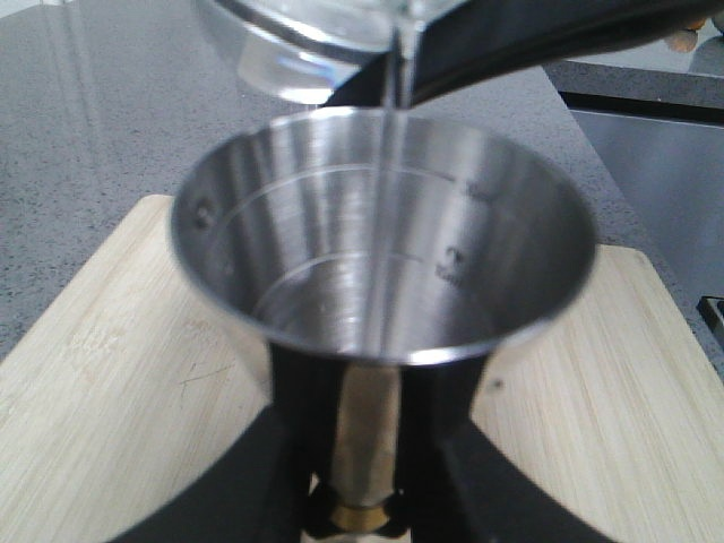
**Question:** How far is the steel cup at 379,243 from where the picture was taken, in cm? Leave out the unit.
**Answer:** 8.6

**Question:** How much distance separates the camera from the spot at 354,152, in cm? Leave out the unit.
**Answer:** 8.1

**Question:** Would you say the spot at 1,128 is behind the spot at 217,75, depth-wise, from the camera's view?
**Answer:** no

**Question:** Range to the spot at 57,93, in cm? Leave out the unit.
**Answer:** 46.7

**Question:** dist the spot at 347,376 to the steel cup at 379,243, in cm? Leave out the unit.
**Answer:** 4.0

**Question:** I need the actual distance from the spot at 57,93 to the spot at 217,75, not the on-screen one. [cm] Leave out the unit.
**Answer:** 14.0

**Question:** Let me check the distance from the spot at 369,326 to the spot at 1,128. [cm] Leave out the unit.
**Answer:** 42.2

